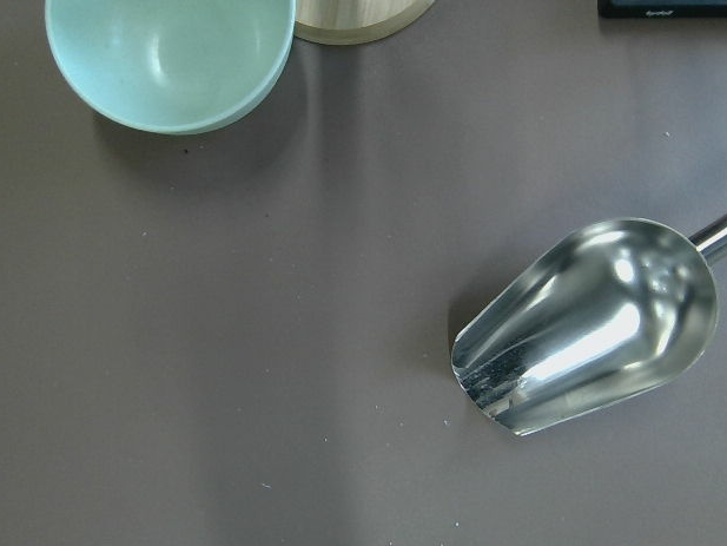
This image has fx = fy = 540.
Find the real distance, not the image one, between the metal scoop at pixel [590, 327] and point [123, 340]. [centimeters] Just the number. 28.4
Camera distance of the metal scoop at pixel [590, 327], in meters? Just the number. 0.312
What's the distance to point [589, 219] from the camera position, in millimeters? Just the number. 337
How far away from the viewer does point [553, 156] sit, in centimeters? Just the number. 33.8
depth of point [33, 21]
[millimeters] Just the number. 349
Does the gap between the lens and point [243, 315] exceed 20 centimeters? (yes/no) Yes
